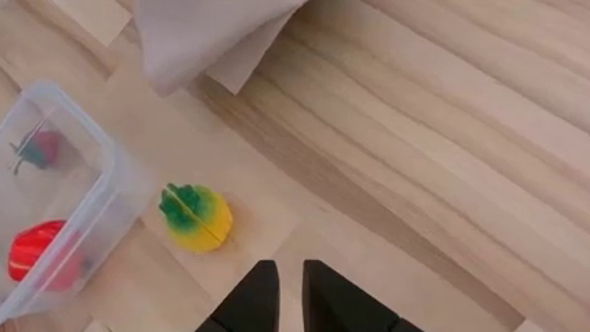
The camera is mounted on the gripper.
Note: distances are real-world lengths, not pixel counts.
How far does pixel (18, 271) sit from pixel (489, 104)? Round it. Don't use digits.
Fifteen inches

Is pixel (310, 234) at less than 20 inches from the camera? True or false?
True

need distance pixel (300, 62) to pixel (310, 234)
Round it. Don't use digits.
Six inches

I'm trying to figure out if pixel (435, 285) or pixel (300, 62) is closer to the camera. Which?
Pixel (435, 285)

